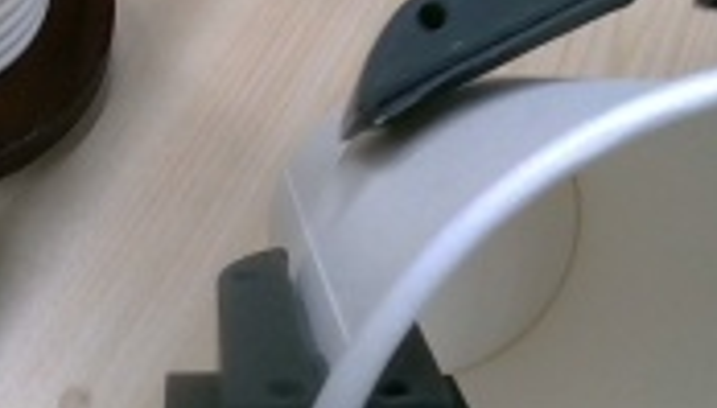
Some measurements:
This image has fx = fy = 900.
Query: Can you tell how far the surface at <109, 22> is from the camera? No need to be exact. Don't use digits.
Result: twenty-one centimetres
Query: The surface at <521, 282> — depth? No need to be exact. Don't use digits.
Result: nineteen centimetres
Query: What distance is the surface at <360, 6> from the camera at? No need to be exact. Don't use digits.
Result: twenty-five centimetres
